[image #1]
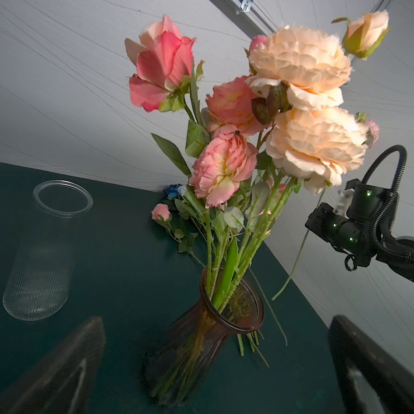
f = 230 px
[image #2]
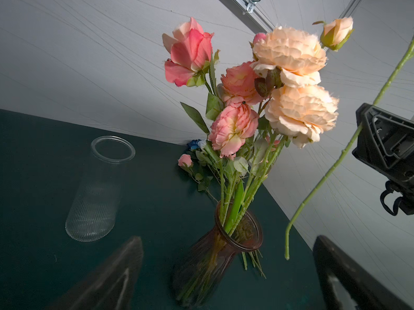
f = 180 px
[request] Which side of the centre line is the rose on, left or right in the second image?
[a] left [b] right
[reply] b
